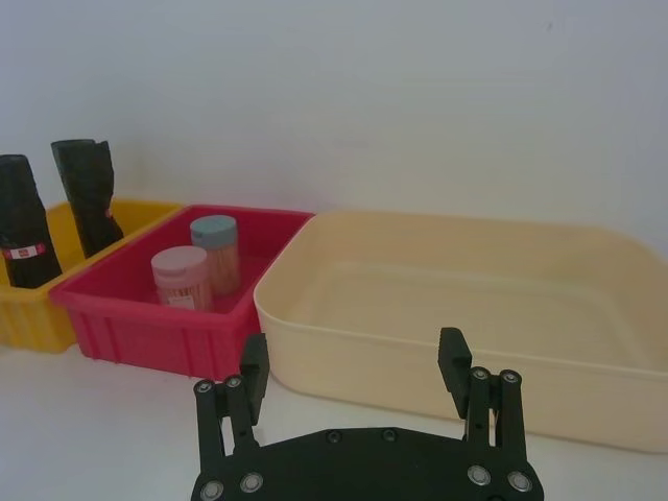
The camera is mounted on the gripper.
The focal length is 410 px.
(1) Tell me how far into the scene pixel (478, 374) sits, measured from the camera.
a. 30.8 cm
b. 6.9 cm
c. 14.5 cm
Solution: c
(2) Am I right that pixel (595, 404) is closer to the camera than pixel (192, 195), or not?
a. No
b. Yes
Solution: b
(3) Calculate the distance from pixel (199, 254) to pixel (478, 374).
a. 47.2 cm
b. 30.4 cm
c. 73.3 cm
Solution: b
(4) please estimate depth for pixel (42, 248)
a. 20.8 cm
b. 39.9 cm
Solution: b
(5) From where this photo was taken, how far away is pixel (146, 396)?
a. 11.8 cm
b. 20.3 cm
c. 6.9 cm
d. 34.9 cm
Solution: d
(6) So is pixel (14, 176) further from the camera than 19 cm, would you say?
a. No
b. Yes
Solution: b
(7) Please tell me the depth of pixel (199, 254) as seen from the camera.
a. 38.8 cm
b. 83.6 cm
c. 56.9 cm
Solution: a
